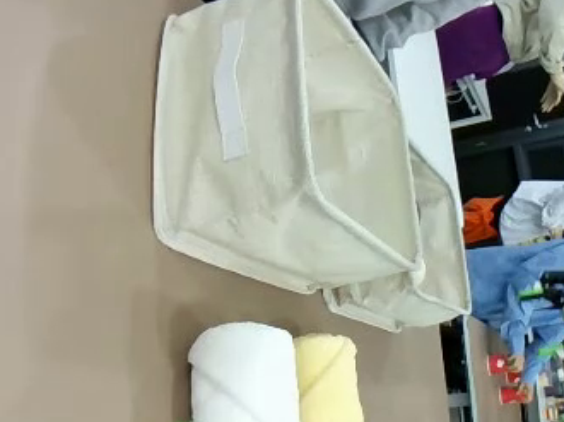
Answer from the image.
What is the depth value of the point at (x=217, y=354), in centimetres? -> 44.7 cm.
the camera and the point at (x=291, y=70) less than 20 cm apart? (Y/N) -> N.
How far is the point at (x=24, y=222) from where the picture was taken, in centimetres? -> 36.2 cm.
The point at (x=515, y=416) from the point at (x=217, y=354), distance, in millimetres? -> 2451 mm.
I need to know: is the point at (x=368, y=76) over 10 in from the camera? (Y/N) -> Y.
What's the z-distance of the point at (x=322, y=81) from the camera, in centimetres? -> 67.2 cm.
